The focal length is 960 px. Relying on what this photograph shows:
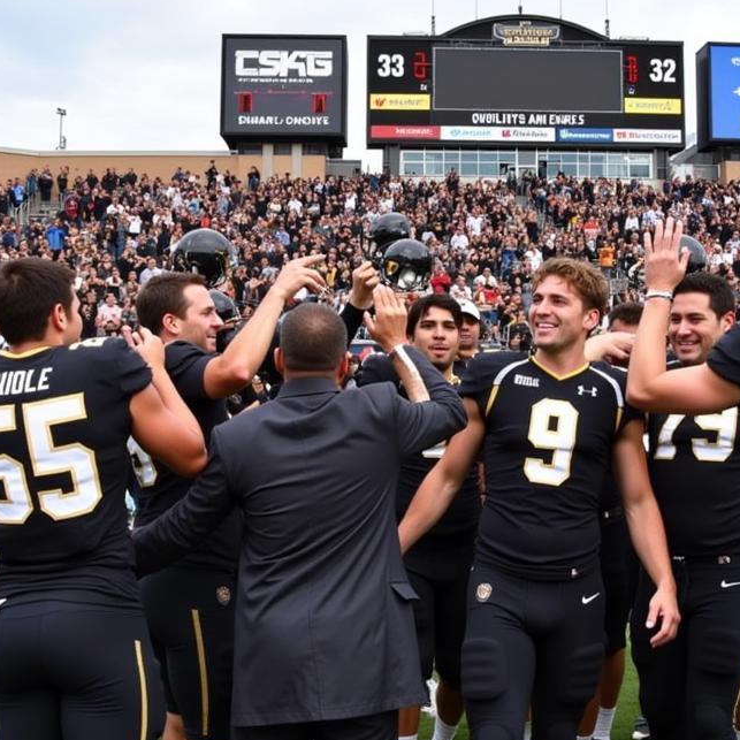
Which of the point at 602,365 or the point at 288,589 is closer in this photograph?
the point at 288,589

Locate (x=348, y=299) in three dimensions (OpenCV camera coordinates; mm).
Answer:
(-88, -290, 4035)

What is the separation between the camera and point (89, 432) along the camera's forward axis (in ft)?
9.16

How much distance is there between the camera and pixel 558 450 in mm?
3418

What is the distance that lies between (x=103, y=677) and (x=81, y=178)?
30.5 m

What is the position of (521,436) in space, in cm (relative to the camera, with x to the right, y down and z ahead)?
(55, 24, 346)

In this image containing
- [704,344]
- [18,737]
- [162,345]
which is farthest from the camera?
[704,344]

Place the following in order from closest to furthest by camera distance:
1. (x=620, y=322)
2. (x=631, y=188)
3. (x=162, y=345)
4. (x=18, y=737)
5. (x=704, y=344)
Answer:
(x=18, y=737) < (x=162, y=345) < (x=704, y=344) < (x=620, y=322) < (x=631, y=188)

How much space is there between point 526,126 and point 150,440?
3167 cm

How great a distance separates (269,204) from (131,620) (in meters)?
25.1

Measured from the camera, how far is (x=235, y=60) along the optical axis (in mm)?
33619

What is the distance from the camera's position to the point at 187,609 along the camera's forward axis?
345cm

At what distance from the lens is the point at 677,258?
3118 millimetres

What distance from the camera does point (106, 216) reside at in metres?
26.6

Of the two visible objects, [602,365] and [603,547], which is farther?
[603,547]

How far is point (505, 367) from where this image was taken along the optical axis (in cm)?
360

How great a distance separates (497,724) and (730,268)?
23.3m

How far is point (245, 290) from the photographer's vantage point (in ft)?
66.9

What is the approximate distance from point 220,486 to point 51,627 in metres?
0.62

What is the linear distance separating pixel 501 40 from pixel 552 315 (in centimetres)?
3187

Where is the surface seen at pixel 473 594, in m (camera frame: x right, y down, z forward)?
(0.37, 0.81, 3.40)

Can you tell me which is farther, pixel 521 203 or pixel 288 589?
pixel 521 203

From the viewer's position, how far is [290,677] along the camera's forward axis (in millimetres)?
2829
